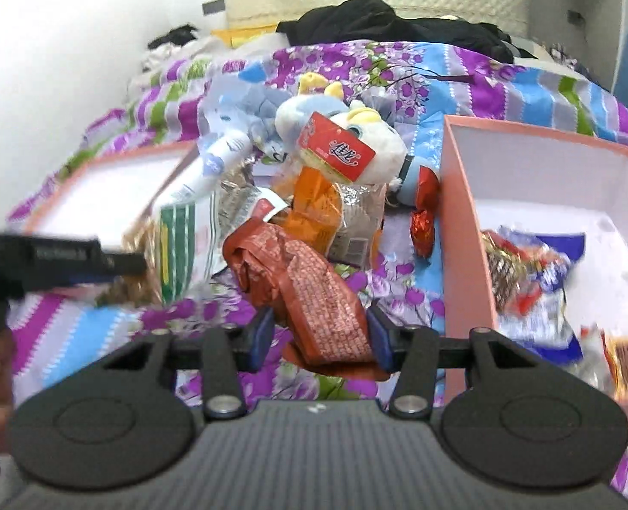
**Question:** Given the spot at pixel [189, 382] and the spot at pixel [214, 176], return the one closer to the camera.
**Answer:** the spot at pixel [189, 382]

**Question:** The spot at pixel [128, 23] from the spot at pixel [189, 382], distance? In m, please. No need to be exact.
**Answer:** approximately 2.00 m

**Question:** If I'm looking through this camera, how far away is the spot at pixel [263, 258]? In m, please. No need to be exact.
**Answer:** approximately 0.15 m

